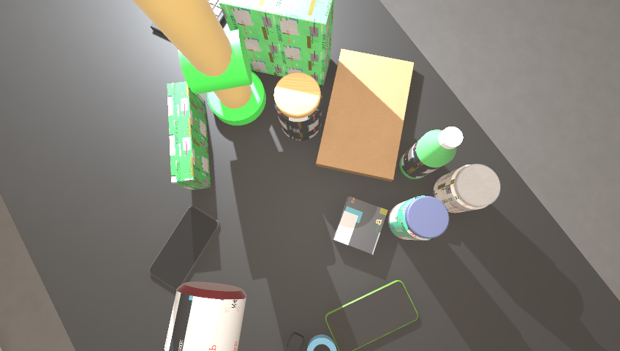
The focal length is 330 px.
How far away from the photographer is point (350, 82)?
2.171ft

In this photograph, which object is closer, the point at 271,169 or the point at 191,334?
the point at 191,334

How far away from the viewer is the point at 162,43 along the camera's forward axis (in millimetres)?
712

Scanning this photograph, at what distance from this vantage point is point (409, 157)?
1.904ft

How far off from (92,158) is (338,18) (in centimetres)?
58.8

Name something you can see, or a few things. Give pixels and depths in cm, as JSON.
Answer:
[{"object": "jar", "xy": [298, 105], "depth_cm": 53.5}, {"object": "bottle", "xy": [431, 152], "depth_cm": 50.5}, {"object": "box", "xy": [365, 115], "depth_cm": 64.8}]

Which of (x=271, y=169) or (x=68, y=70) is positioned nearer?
(x=271, y=169)

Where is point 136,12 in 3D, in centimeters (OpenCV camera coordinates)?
(-38.2, -35.8, 72.7)

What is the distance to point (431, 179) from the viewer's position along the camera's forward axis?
2.118 feet

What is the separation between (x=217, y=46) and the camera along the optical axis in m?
0.437

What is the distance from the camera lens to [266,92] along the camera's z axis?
68.6 centimetres

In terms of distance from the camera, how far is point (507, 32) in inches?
60.77

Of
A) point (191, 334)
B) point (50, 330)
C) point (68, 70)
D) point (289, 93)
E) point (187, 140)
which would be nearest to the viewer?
point (191, 334)

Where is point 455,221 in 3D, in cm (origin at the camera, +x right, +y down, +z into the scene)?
(27.8, 8.7, 63.0)

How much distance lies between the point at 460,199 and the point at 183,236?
0.499 m

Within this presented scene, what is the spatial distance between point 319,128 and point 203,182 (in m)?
0.243

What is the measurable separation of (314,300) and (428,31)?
1419 mm

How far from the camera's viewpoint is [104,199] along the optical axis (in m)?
0.652
